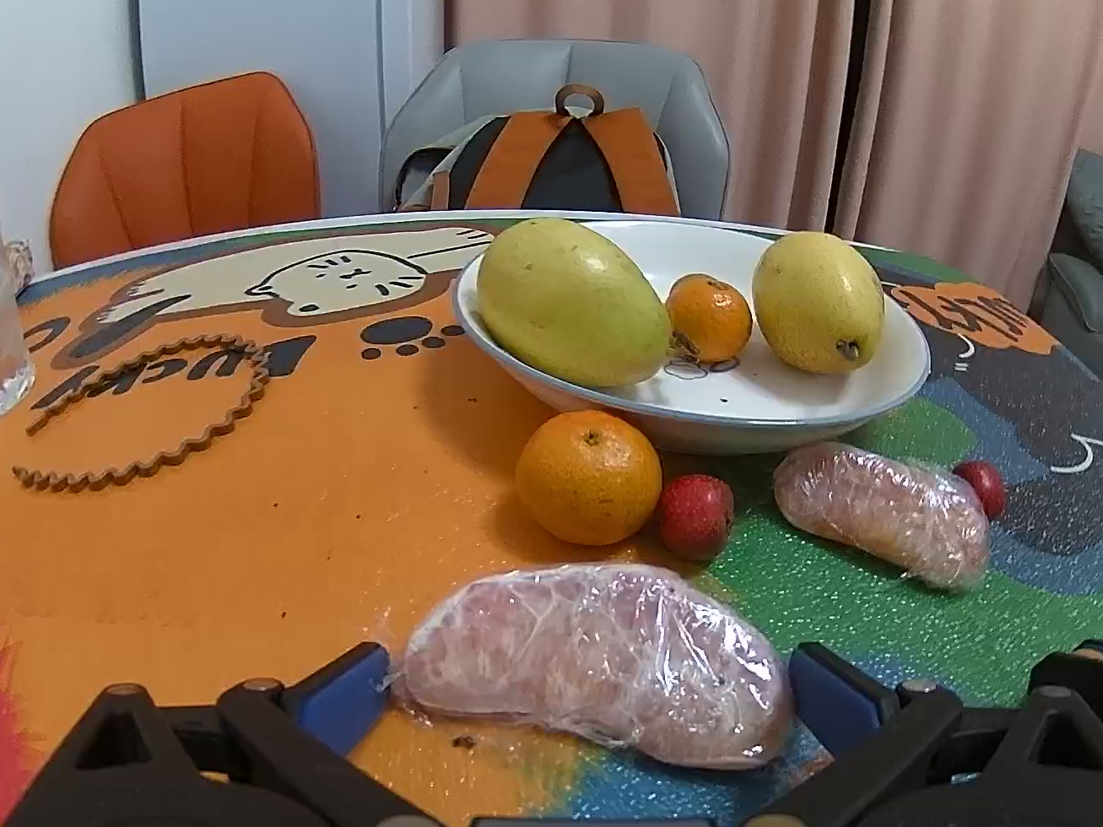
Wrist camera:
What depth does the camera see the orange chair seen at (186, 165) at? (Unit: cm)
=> 78.1 centimeters
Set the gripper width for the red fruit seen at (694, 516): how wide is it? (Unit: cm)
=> 2.3 centimeters
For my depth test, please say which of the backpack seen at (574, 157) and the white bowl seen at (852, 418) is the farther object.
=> the backpack
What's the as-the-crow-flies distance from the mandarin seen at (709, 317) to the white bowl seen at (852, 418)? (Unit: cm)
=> 9.1 centimeters
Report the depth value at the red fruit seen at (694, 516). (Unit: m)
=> 0.182 meters
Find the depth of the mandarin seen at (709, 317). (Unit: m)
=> 0.256 meters
